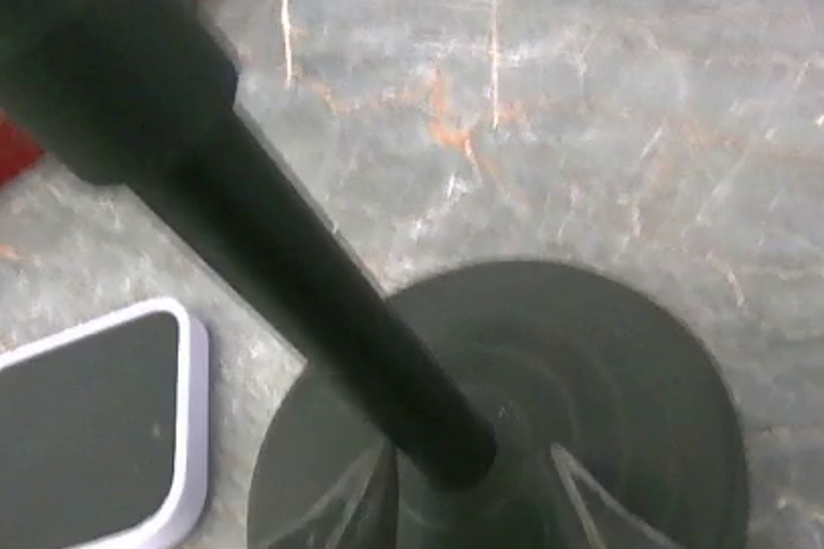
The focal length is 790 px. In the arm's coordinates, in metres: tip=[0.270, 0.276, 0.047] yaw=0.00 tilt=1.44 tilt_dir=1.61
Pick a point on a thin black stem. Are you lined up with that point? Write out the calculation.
Thin black stem: pixel (142, 96)
Going straight down, the gripper lands at: (472, 471)
Gap right in the image: about 0.002 m
Gap up in the image: about -0.007 m, after correcting for the viewing angle (in raw pixels, the point is above the landing spot)
Image right, in the arm's axes = (cos(yaw), sin(yaw)) = (cos(0.00), sin(0.00)) = (1.000, 0.000)
Image up, in the arm's axes = (-sin(yaw), cos(yaw)) = (0.000, 1.000)
Move = gap right * image right + gap up * image up = 0.002 * (1.000, 0.000) + (-0.007) * (0.000, 1.000) = (0.002, -0.007) m
Target = tip + move = (0.270, 0.276) + (0.002, -0.007) = (0.272, 0.269) m
Length of the move = sqrt(0.002^2 + (-0.007)^2) = 0.007 m
Lined up (within 0.02 m)? 0.007 < 0.02, so yes
